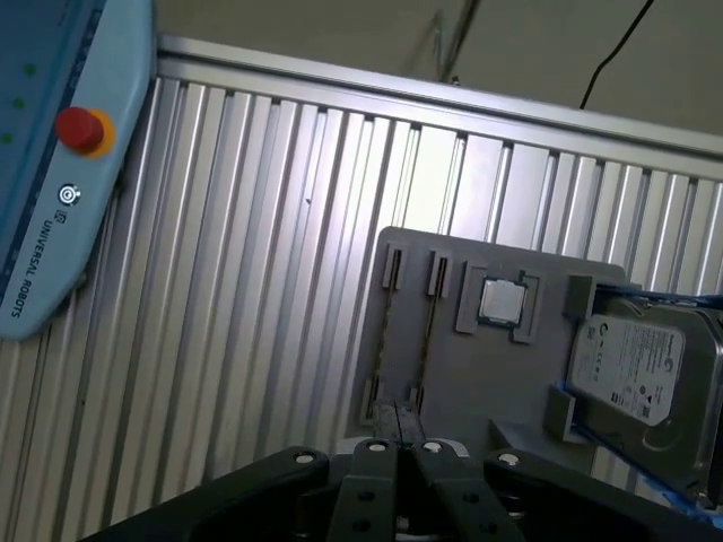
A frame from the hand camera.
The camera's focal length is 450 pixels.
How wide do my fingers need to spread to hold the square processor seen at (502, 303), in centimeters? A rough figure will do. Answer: 3 centimeters
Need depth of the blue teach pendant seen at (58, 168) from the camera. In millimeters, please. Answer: 335 millimeters
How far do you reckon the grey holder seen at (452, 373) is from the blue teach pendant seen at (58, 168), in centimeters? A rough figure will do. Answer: 35 centimeters
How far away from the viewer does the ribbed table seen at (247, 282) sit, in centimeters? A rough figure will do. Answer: 38 centimeters
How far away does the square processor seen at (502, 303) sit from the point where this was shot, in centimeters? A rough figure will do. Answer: 35 centimeters
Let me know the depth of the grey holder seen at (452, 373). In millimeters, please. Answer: 368 millimeters
